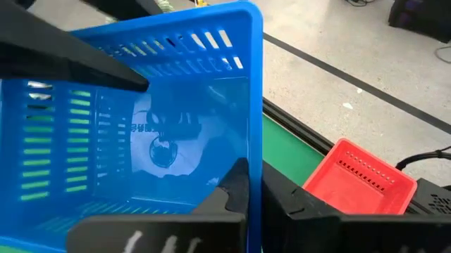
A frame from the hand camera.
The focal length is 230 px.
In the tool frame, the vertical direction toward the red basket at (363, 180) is down.
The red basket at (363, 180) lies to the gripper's right.
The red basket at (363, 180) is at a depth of 0.37 m.
